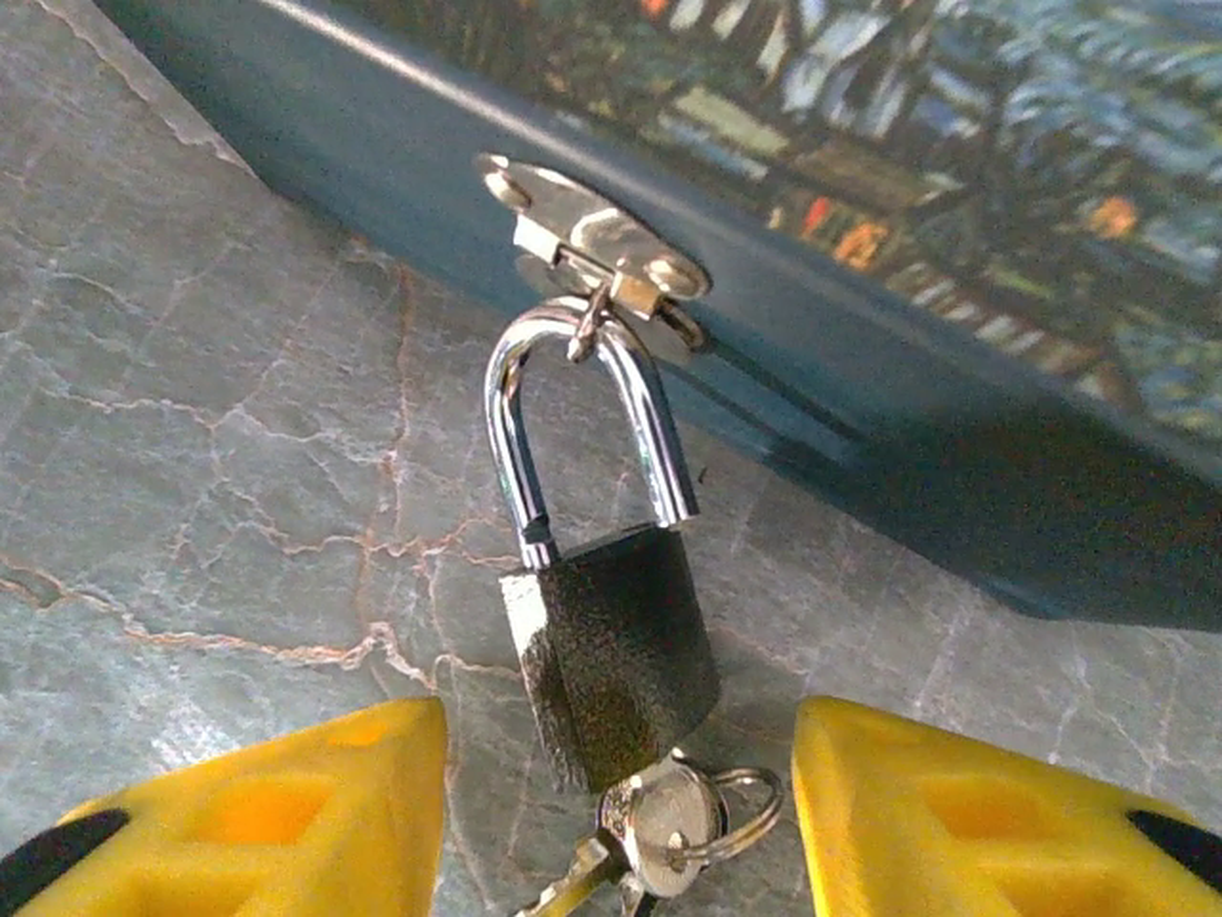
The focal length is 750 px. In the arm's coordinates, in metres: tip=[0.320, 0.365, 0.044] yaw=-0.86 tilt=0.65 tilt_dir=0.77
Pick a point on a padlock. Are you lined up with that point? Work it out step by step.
Padlock: at (621, 679)
Spot straight below the gripper: (621, 733)
Offset right in the image ≈ 0.000 m
Offset up in the image ≈ 0.006 m
Image right, in the arm's axes = (cos(yaw), sin(yaw)) = (cos(-0.86), sin(-0.86)) = (0.652, -0.758)
Image up, in the arm's axes = (-sin(yaw), cos(yaw)) = (0.758, 0.652)
Move = offset right × image right + offset up × image up = 0.000 × (0.652, -0.758) + 0.006 × (0.758, 0.652) = (0.005, 0.004) m
Target = tip + move = (0.320, 0.365) + (0.005, 0.004) = (0.325, 0.369) m
Length of the move = √(0.005² + 0.004²) = 0.006 m
Lined up (within 0.02 m)? 0.006 < 0.02, so yes
